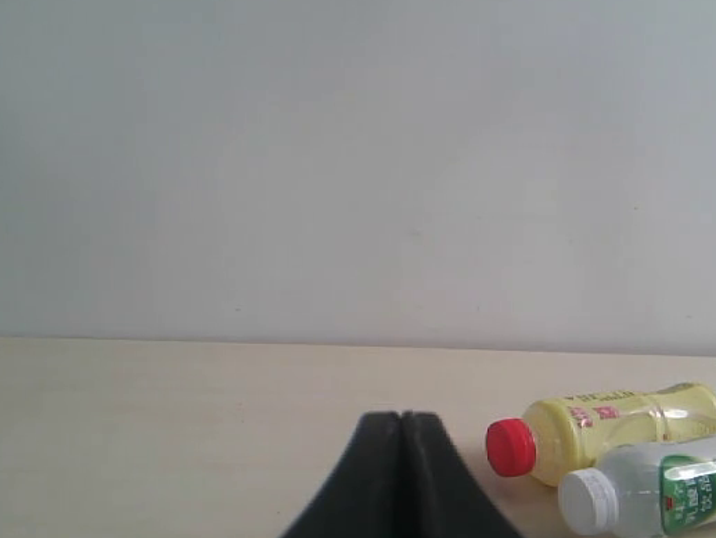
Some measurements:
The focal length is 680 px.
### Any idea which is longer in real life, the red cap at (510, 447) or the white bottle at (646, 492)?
The white bottle.

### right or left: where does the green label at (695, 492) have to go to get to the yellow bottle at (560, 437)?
Left.

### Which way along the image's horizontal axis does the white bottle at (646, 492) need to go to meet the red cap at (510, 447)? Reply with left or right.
Left.

